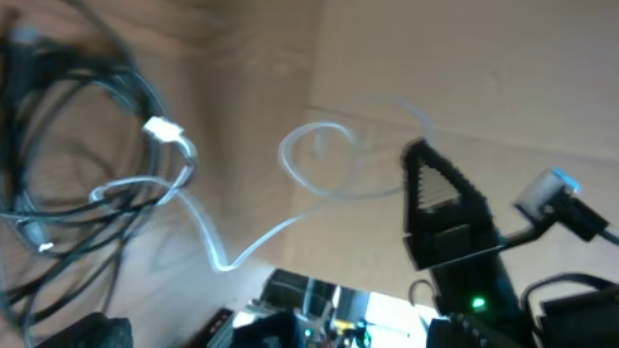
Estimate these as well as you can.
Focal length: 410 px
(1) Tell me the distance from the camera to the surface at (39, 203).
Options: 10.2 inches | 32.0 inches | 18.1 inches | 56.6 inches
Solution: 10.2 inches
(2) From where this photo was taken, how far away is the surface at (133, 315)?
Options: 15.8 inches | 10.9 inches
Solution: 15.8 inches
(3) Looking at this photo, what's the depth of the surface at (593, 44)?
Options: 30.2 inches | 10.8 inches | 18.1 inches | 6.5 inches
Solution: 30.2 inches
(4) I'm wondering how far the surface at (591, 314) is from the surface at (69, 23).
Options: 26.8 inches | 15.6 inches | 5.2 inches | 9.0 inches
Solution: 15.6 inches
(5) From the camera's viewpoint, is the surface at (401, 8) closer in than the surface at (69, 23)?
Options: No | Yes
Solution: No
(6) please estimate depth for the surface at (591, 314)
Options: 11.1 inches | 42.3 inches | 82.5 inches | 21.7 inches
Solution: 11.1 inches
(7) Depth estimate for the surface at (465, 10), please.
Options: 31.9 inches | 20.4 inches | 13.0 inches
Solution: 31.9 inches
